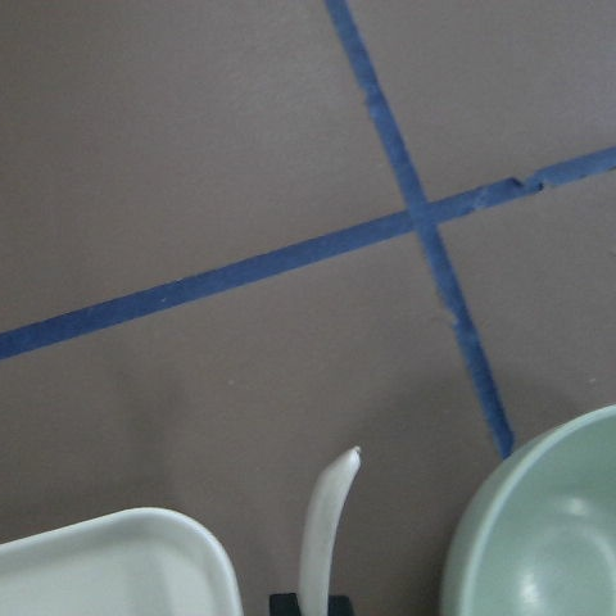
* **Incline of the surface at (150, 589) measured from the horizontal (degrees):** 1°
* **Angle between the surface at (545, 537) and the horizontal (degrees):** 7°
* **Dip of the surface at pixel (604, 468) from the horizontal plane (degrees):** 51°
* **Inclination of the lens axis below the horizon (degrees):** 75°
